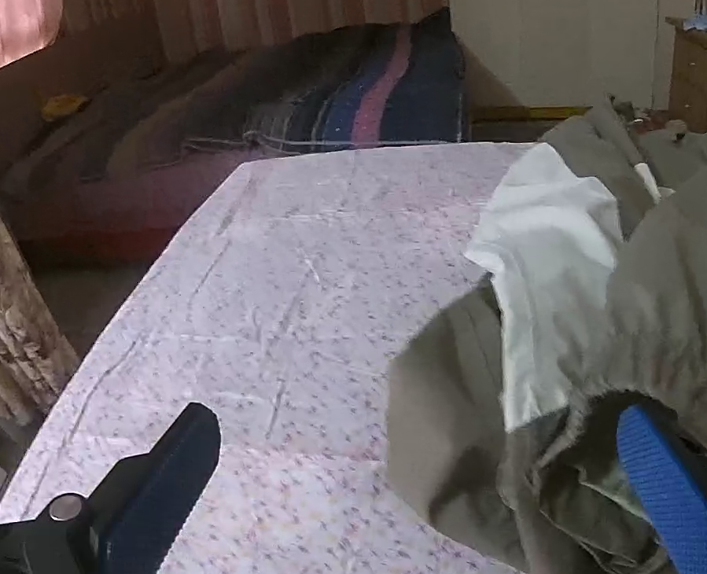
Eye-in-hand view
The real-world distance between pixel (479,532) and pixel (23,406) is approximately 1.5 meters.
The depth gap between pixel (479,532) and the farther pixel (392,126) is 1.2 meters.
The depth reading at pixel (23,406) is 1.2 meters.
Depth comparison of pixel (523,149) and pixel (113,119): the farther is pixel (113,119).
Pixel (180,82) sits 2.4 meters from the camera.
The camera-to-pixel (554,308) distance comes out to 0.2 meters.
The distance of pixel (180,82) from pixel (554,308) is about 2.7 meters.
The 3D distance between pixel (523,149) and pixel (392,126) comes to 0.8 meters.
